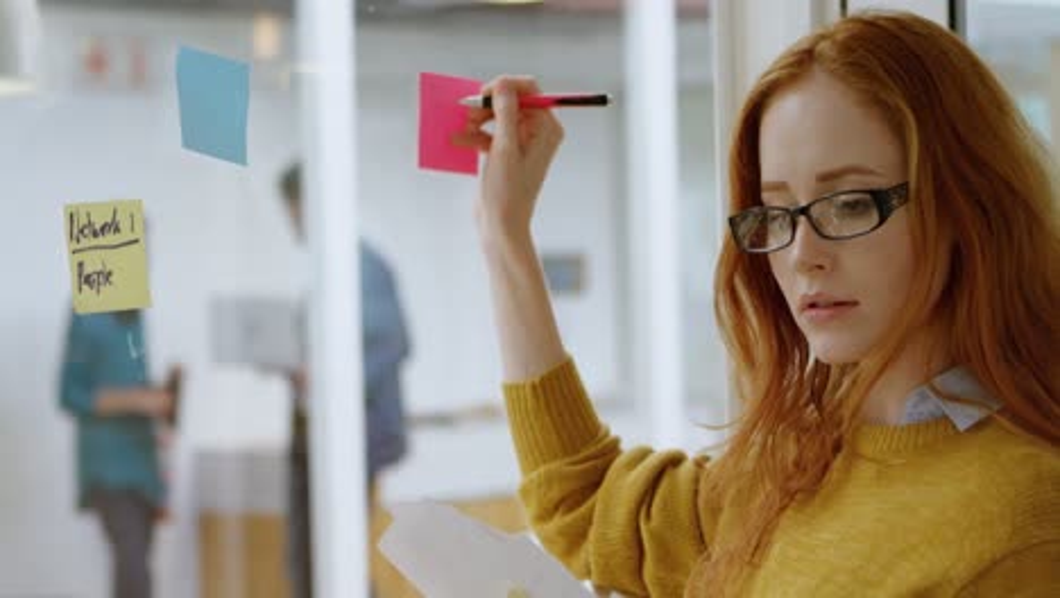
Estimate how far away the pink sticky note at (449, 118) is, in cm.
194.5
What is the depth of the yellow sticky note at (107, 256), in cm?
175.6
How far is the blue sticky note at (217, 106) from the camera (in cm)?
180.0
